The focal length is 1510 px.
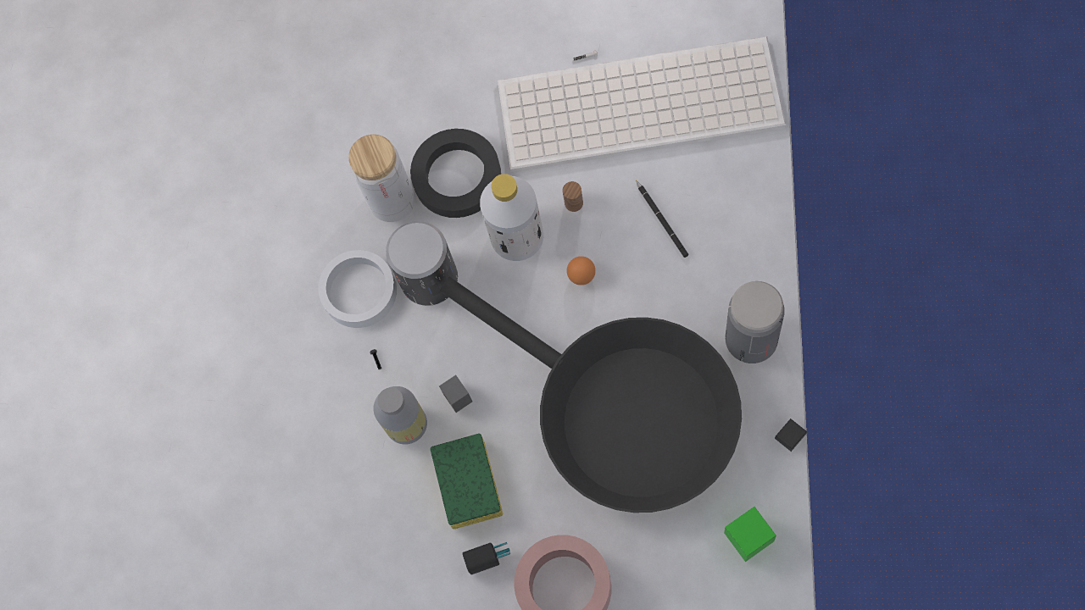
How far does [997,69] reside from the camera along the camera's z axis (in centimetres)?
290.6

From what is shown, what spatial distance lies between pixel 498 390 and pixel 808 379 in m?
1.028

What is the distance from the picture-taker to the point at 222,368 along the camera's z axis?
74.87 inches

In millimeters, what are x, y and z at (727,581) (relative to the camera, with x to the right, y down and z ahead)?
(217, 324, 1767)

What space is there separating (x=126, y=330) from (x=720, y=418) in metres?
0.761

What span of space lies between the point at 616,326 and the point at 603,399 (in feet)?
0.299

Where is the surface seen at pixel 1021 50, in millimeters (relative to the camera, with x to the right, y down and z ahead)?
(924, -492, 2915)

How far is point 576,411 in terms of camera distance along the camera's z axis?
6.046ft

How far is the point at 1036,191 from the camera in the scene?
2820 mm

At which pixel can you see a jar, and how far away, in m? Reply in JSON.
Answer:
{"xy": [754, 322], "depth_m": 1.725}

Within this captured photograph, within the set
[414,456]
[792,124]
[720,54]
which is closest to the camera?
[414,456]

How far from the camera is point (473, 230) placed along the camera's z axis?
6.346ft

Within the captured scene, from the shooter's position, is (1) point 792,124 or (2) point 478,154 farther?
(1) point 792,124

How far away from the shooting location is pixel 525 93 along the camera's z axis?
1972 mm

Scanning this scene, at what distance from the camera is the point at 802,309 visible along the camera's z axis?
2.783 m

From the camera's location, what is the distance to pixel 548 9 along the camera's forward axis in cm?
202.9

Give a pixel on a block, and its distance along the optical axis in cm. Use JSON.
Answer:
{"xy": [455, 393], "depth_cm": 182.5}

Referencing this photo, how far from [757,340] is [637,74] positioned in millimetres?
425
